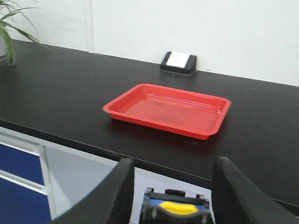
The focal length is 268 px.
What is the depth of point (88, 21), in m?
1.38
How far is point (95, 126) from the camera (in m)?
0.73
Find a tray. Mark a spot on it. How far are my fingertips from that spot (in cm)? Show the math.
Where the fingertips would meet: at (172, 177), depth ≈ 12.0 cm
Tray: at (169, 110), depth ≈ 84.6 cm
Forward = object depth - fingertip depth = 84.6 - 12.0 = 72.6 cm
Right of the fingertips ≈ -1.1 cm
Down from the fingertips ≈ -3.3 cm
Distance = sqrt(forward^2 + right^2 + down^2) = sqrt(72.6^2 + (-1.1)^2 + (-3.3)^2) = 72.7 cm
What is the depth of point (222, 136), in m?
0.72
